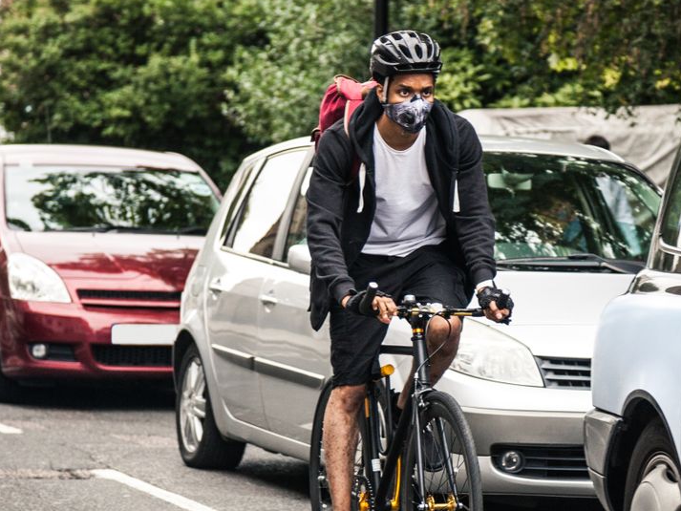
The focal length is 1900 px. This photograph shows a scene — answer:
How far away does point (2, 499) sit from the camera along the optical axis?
890cm

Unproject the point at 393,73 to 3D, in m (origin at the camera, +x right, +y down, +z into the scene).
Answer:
(0.17, -0.60, 6.29)

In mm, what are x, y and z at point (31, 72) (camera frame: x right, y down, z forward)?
(-4897, -2903, 30407)

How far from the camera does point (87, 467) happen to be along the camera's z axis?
10160mm

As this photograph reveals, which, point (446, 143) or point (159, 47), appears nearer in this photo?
point (446, 143)

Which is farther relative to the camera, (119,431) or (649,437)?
(119,431)

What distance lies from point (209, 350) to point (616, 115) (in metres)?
6.20

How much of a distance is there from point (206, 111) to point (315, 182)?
2268cm

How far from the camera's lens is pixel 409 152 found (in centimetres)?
647

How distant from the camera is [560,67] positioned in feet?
51.5

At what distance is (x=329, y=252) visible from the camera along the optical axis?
20.6 ft

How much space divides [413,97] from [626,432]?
51.9 inches

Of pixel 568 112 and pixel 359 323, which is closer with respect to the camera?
pixel 359 323

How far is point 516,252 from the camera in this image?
8.69 meters

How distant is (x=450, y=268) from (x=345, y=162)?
52cm

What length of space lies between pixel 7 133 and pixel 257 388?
24663 millimetres

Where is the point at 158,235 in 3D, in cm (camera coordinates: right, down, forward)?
(-133, -15, 1390)

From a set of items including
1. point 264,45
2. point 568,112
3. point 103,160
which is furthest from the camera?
point 264,45

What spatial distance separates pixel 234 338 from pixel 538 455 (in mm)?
2273

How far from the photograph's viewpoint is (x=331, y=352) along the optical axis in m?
6.59

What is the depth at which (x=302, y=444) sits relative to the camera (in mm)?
8564

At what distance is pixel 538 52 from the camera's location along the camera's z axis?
52.1 feet

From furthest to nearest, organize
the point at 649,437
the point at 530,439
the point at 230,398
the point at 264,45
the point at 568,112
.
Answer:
1. the point at 264,45
2. the point at 568,112
3. the point at 230,398
4. the point at 530,439
5. the point at 649,437
